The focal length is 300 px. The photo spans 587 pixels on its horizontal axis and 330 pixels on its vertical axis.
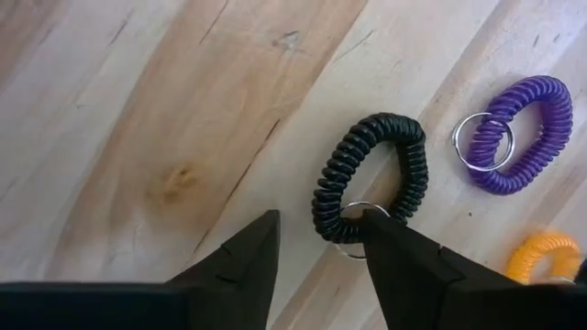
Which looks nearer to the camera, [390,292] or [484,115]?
[390,292]

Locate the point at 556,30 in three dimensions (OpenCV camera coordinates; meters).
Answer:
(0.103, -0.054, 0.117)

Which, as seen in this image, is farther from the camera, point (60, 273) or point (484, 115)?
point (484, 115)

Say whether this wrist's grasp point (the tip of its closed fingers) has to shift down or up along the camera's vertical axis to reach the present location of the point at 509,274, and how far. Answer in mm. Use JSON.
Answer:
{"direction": "down", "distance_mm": 40}

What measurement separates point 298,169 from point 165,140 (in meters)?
0.042

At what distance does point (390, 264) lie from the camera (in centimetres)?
8.3

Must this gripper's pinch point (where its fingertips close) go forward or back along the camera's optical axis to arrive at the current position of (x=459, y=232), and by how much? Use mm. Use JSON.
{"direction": "forward", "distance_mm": 30}

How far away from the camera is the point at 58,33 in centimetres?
6.9

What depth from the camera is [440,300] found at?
61 mm

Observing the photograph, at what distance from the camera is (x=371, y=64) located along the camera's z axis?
0.096m

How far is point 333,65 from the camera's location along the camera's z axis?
9.2 centimetres

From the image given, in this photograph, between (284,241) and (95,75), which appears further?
(284,241)

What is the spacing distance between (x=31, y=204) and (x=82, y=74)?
38 millimetres

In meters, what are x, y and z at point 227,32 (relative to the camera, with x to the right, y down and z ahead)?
(-0.019, -0.037, 0.080)

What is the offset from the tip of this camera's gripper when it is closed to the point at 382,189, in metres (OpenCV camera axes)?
(0.024, -0.011, 0.006)

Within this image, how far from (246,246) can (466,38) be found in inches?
4.03

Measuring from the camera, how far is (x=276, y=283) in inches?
4.51

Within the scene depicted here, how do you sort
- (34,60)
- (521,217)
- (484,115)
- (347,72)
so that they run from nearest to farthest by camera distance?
(34,60), (347,72), (484,115), (521,217)

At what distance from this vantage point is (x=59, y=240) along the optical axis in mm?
84

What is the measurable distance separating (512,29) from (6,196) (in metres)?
0.170

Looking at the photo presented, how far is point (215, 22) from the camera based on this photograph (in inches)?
3.08

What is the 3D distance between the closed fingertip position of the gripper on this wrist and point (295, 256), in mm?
18

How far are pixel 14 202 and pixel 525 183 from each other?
0.186m

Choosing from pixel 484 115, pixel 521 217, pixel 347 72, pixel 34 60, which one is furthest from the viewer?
pixel 521 217

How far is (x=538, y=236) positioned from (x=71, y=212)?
8.36 inches

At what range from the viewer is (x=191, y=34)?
77 millimetres

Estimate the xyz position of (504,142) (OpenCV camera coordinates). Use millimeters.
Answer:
(90, -11, 127)
